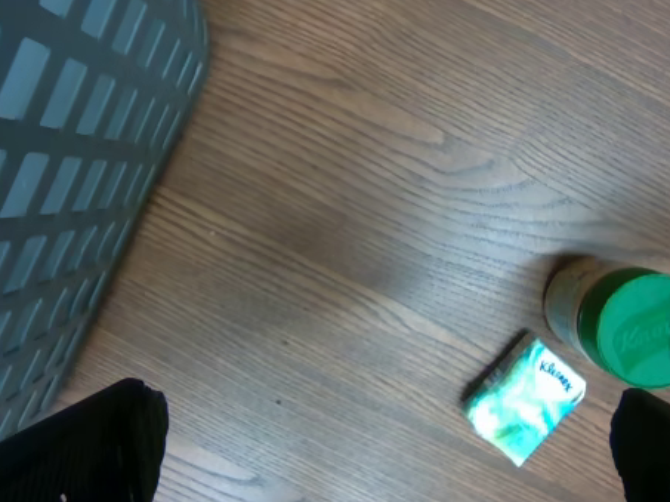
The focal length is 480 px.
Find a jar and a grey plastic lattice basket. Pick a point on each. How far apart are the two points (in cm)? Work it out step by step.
Jar: pixel (626, 313), depth ~ 26.3 cm
Grey plastic lattice basket: pixel (58, 55), depth ~ 16.1 cm
Difference in the image plane ~ 26.4 cm
Depth difference = 26.3 - 16.1 = 10.2 cm
Straight-line distance = sqrt(difference in the image plane**2 + depth difference**2) = sqrt(26.4**2 + 10.2**2) = 28.3 cm
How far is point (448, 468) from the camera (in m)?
0.355
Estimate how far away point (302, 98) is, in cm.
33.4
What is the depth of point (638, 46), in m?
0.336
